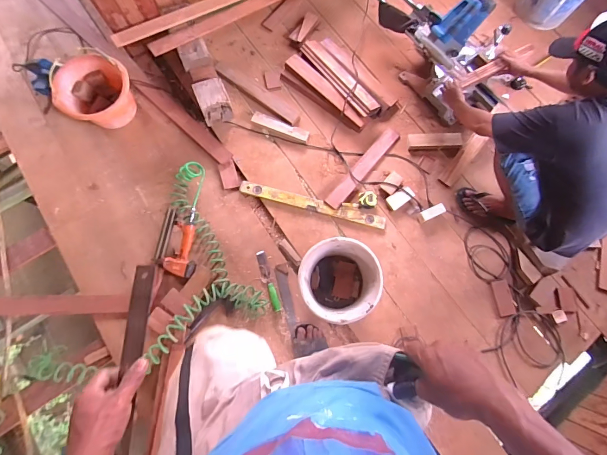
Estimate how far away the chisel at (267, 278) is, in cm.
138.0
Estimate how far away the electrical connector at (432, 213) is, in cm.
144.8
